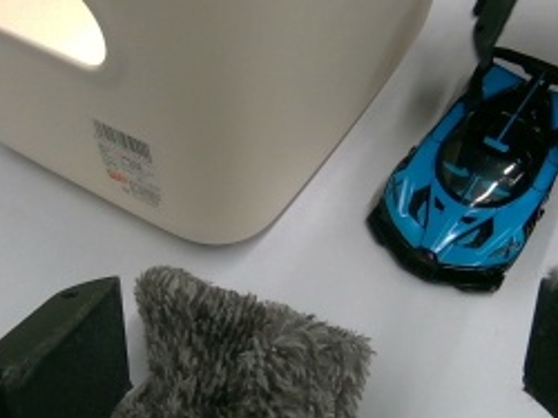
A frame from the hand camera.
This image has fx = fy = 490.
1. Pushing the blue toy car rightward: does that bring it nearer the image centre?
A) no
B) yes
A
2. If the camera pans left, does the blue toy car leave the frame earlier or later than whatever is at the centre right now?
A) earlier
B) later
A
